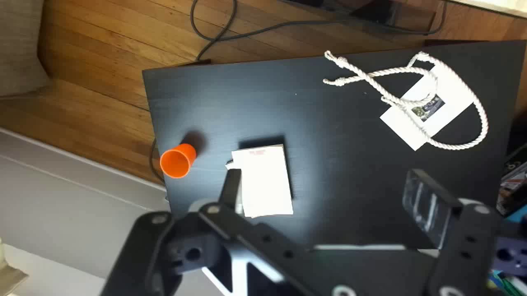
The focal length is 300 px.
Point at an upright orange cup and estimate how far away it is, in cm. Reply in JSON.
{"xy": [177, 161], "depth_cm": 81.9}
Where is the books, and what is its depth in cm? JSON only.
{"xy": [265, 183], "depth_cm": 82.8}
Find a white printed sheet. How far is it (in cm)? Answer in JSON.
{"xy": [451, 88], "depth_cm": 70.6}
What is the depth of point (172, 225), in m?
0.106
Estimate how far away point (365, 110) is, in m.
0.748
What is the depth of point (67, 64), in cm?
135.6
